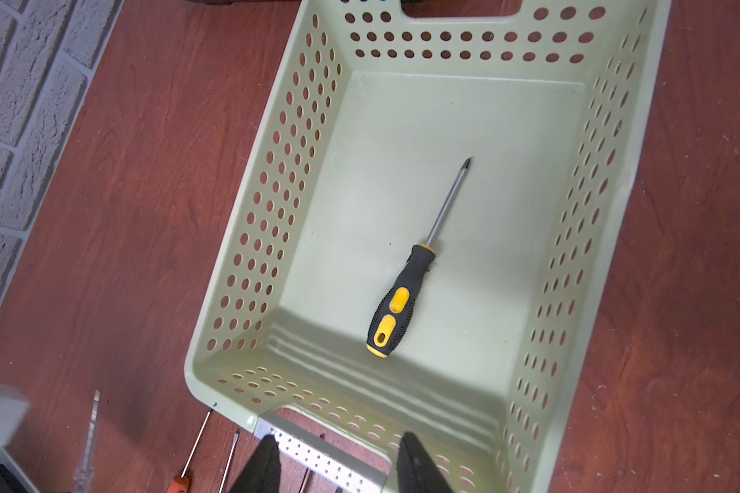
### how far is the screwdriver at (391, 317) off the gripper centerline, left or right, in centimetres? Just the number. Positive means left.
-3.2

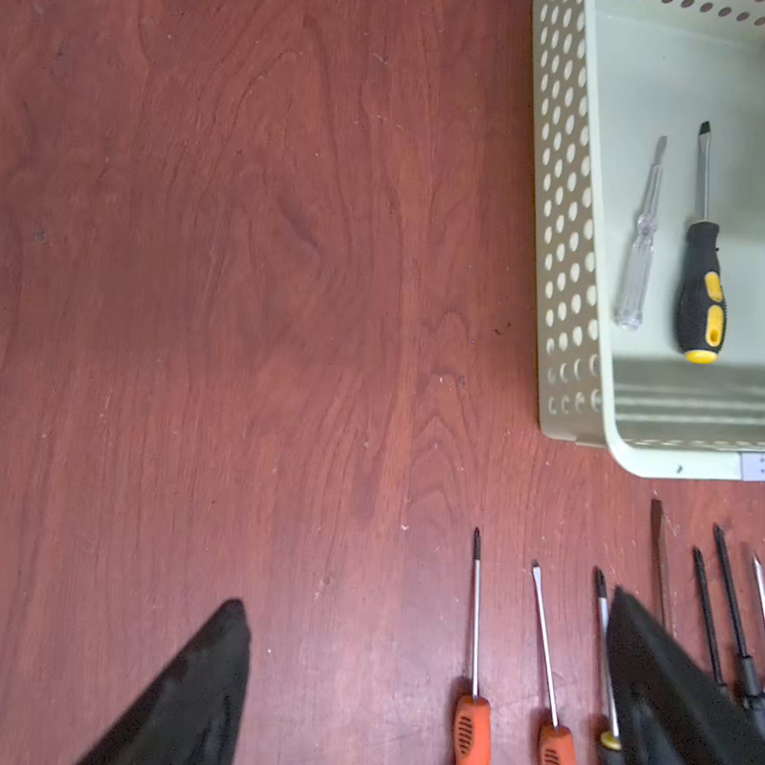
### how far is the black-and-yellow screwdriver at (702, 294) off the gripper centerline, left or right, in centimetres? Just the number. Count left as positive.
-16.0

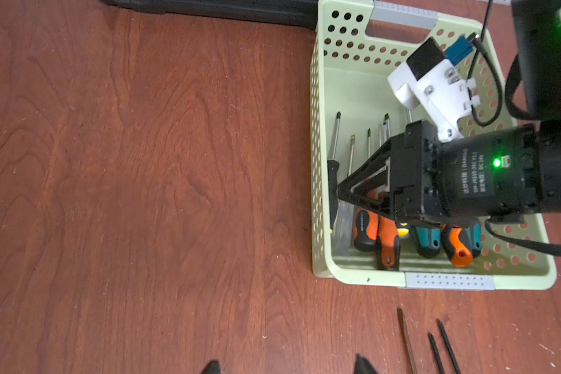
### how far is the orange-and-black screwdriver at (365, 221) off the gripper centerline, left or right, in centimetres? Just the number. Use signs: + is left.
-7.9

